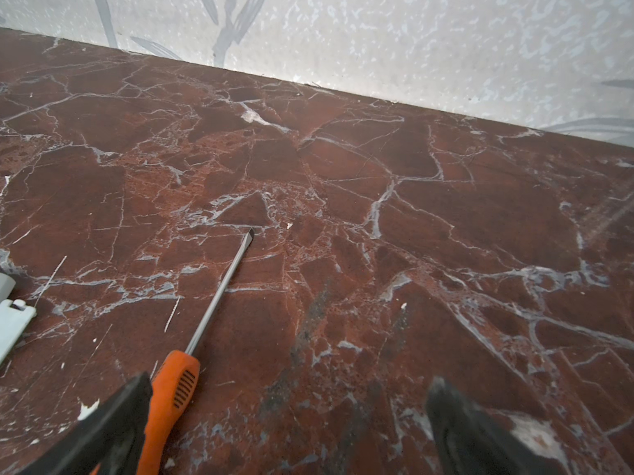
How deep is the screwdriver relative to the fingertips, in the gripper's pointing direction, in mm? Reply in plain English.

It's 33 mm.

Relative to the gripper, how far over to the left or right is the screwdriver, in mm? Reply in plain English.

Approximately 54 mm left.

